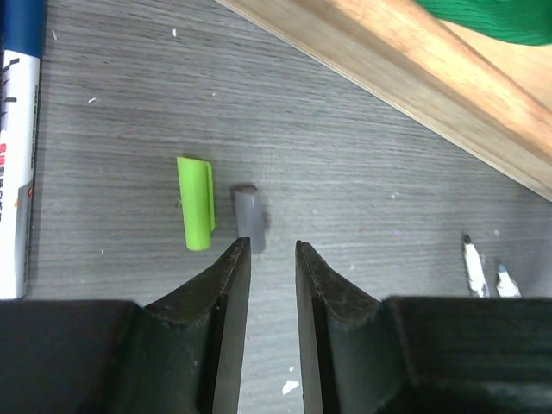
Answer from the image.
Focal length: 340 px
<question>How far off are the gripper fingertips from the small purple pen cap at <247, 204> (metres)? Round it.</question>
<answer>0.02 m.</answer>
<question>Camera-to-blue cap at <23, 15> range?
[A] 0.11 m [B] 0.03 m [C] 0.06 m [D] 0.20 m</question>
<answer>A</answer>
<question>Left or right: which way must the jaws travel to line up with the blue cap at <23, 15>?
[A] left [B] right</question>
<answer>A</answer>
<question>whats the distance to the green cap at <194, 172> from the gripper fingers
[A] 0.03 m [B] 0.05 m</question>
<answer>B</answer>
